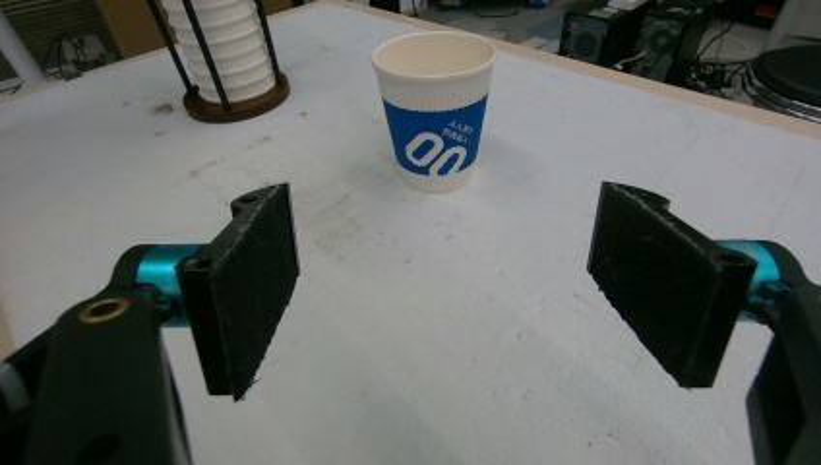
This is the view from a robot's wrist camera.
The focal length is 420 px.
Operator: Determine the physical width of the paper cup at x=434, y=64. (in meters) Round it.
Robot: 0.06
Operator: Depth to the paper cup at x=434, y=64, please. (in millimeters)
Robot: 300
